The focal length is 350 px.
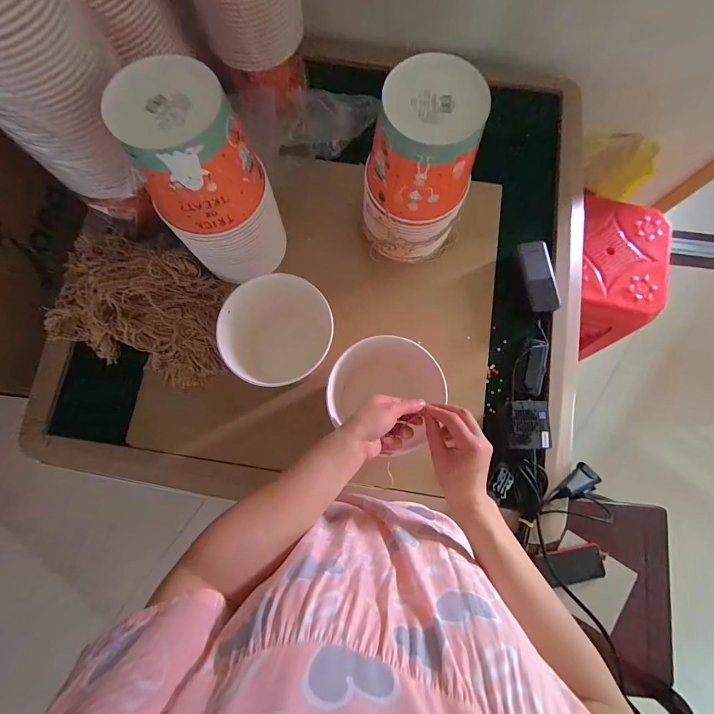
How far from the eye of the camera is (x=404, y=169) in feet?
1.504

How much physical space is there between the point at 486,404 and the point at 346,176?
544 mm

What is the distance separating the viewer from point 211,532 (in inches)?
13.83

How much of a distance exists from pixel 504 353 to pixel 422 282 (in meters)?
0.199

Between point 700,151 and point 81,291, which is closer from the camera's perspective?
point 81,291

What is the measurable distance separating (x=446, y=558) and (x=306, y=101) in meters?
0.726

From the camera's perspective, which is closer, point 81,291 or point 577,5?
point 81,291

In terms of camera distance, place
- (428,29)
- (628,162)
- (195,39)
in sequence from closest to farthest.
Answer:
1. (195,39)
2. (428,29)
3. (628,162)

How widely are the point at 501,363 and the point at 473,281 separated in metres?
0.159

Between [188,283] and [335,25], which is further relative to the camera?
[335,25]

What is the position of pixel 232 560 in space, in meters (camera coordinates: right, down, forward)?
(-0.118, 0.194, 0.336)

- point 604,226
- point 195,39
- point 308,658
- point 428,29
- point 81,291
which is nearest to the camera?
point 308,658

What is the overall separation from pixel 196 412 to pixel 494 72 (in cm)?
92.6

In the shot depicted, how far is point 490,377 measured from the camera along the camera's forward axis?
62.9 cm

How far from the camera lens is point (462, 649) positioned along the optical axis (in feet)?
0.844

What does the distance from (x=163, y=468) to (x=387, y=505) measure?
15.58 inches

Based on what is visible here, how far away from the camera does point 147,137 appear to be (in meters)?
0.370

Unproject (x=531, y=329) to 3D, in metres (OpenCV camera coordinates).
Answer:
(0.307, -0.048, 0.620)

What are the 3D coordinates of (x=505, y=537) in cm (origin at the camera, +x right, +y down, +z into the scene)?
(17.0, 20.7, 40.5)

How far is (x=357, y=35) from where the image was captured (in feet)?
2.470

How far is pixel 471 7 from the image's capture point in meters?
0.697

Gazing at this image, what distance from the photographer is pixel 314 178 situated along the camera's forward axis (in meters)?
0.739

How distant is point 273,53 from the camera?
0.564 m
